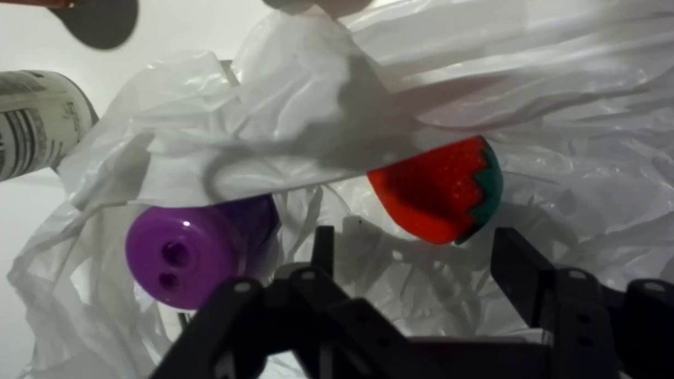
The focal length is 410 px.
Compute the depth of the purple cap at (x=182, y=257) in camera coordinates. In meters, please. Roughly is fine. Digits only.
0.16
Estimate the camera's range to the spot at (x=405, y=304). In meters, please. Roughly is fine. Digits only.
0.20
how about the spot at (x=496, y=330), is it farther than 0.3m from the camera
No.
Which would the camera see as farther away: the spot at (x=15, y=253) or the spot at (x=247, y=7)?
spot at (x=15, y=253)
Which one is deeper in the image, the spot at (x=485, y=164) or the spot at (x=176, y=314)?
spot at (x=176, y=314)
Checking: how far is the spot at (x=405, y=304) from the purple cap at (x=182, y=257) in meters? Roughly is fine. Digits only.
0.11
Distance, the spot at (x=15, y=253) to the spot at (x=247, y=7) in meters? Roughly is fine. Digits only.
0.22
